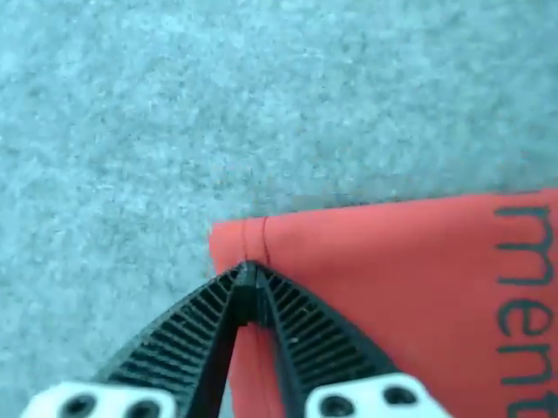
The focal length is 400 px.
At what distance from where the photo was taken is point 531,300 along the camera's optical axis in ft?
0.328

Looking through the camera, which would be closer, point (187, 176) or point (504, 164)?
point (504, 164)

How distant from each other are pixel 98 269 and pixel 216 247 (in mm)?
45

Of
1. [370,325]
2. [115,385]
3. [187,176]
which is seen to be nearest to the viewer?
[115,385]

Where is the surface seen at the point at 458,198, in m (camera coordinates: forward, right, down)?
(0.107, 0.051, -0.002)

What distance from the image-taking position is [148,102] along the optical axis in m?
0.136

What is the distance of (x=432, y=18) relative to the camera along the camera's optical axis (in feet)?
0.384

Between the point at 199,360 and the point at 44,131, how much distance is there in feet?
0.346

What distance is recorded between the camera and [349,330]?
0.309 ft

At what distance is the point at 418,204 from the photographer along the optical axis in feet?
0.358

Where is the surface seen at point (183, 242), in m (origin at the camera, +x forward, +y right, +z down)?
(0.131, -0.029, 0.012)

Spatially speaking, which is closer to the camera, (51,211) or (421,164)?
(421,164)

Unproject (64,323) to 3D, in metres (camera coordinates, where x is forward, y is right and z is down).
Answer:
(0.139, -0.072, 0.041)

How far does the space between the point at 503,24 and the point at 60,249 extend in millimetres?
158

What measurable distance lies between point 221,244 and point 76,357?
67mm

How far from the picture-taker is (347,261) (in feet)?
0.362

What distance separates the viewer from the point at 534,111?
0.110m

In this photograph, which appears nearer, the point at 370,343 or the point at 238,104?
the point at 370,343

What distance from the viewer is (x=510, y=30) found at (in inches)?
4.41

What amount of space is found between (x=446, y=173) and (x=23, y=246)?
5.69 inches

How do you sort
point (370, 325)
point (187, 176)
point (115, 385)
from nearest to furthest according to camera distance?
point (115, 385)
point (370, 325)
point (187, 176)

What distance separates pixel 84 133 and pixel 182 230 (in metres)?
0.050

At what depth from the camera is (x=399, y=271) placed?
107 mm
